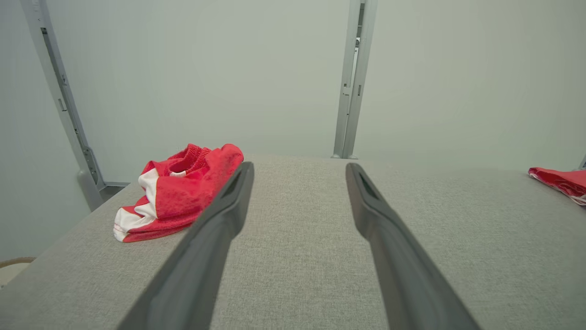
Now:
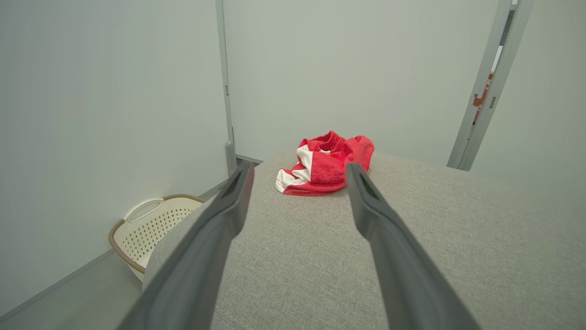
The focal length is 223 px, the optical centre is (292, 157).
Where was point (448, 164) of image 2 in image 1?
[334, 154]
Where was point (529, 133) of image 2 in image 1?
[390, 114]
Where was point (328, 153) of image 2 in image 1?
[183, 174]
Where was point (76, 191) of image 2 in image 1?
out of view
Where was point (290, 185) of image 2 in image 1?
[131, 230]
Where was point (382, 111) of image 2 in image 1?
[266, 109]
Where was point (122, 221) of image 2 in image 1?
out of view
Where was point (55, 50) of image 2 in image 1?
out of view
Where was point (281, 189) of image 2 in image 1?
[120, 237]
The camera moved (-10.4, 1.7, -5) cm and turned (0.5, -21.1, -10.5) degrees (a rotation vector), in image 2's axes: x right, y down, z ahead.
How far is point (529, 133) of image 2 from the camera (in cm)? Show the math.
In image 1: (390, 114)
Lens distortion: too large to triangulate
Depth by eye: about 65.5 cm
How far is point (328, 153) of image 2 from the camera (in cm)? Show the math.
In image 1: (183, 174)
Lens distortion: small
Without the rotation = (183, 174) rotated by (-0.5, 21.1, 10.5) degrees = (271, 163)
Shift in x = 271 - 328 = -57 px
Pixels from centre = 271 - 292 = -21 px
Depth = (focal length * move right - pixels from centre * move ahead) / shift = (223 * (-10.4) - (-21) * (-5)) / (-57) = (-2319.2 - 105) / (-57) = -2424.2 / (-57) = 42.5 cm
